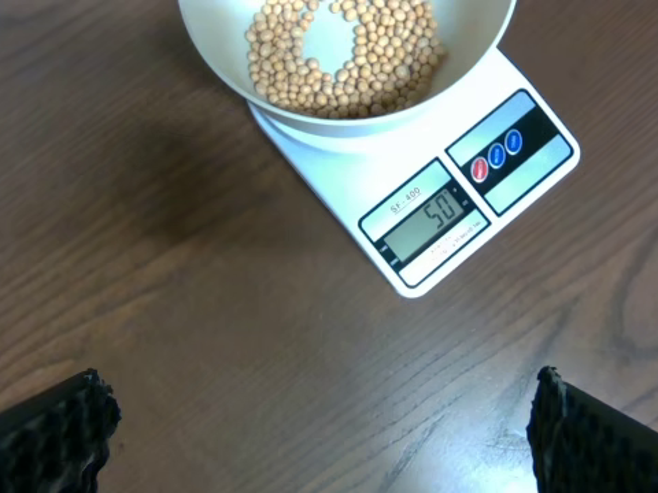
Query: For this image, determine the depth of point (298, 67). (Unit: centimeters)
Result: 27.0 cm
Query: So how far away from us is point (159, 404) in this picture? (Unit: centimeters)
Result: 29.2 cm
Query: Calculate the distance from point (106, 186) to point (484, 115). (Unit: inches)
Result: 10.4 in
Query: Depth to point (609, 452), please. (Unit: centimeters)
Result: 7.4 cm
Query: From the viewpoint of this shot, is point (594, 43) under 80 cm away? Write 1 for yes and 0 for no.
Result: 1
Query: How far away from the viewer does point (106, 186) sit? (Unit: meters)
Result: 0.312 m
